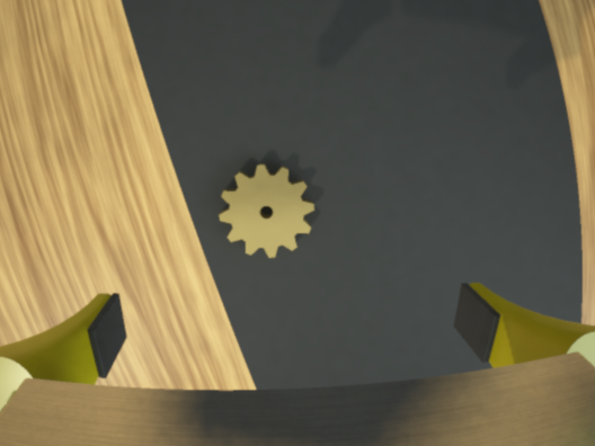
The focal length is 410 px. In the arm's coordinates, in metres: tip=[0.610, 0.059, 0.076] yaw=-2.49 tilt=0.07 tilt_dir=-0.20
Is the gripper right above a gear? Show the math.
Gear: pixel (260, 223)
Spot straight below the gripper: (286, 227)
Offset right in the picture ≈ -0.015 m
Offset up in the picture ≈ 0.002 m
Picture right, in the arm's axes = (cos(yaw), sin(yaw)) = (cos(-2.49), sin(-2.49)) = (-0.795, -0.606)
Picture up, in the arm's axes = (-sin(yaw), cos(yaw)) = (0.606, -0.795)
Move = offset right · picture right + offset up · picture up = -0.015 · (-0.795, -0.606) + 0.002 · (0.606, -0.795) = (0.013, 0.007) m
Target = tip + move = (0.610, 0.059) + (0.013, 0.007) = (0.623, 0.066) m
Length of the move = √(0.013² + 0.007²) = 0.015 m
Lined up (within 0.02 m)? 0.015 < 0.02, so yes
